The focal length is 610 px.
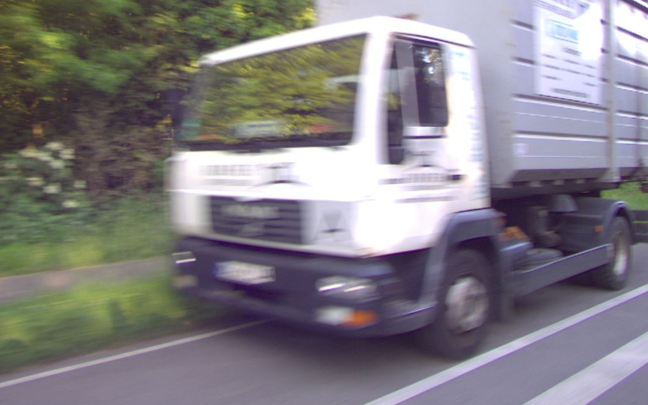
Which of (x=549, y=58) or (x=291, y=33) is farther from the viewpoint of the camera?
(x=549, y=58)

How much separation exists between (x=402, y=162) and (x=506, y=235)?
2.40 metres

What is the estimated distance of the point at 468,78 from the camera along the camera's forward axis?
5487mm

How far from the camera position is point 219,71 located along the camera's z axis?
16.9 ft

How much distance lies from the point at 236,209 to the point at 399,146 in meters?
1.35

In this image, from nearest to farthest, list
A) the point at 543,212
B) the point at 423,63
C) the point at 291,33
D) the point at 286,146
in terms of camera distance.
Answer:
the point at 286,146 → the point at 291,33 → the point at 423,63 → the point at 543,212

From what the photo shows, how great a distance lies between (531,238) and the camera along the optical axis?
6263mm

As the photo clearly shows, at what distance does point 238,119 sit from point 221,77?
2.33ft

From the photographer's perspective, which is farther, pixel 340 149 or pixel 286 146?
pixel 286 146

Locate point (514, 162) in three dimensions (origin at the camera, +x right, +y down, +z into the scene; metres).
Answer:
(1.57, -0.33, 5.33)

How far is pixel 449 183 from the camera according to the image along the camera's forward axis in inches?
177

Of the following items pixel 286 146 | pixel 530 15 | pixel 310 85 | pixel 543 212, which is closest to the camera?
pixel 286 146

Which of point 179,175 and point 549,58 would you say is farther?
point 549,58

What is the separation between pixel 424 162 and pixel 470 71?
97cm

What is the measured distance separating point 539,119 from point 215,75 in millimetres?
2856

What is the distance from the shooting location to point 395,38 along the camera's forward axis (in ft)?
13.8

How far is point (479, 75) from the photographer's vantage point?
17.9ft

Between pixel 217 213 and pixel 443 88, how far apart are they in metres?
1.93

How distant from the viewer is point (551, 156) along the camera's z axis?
5789 millimetres

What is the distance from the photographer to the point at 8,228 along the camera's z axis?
8.59 metres

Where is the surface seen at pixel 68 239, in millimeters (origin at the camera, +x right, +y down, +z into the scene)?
(-3871, 557, 9027)

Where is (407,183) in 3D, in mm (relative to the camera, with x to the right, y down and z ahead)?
(546, -125, 4198)

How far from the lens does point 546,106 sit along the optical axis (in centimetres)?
568
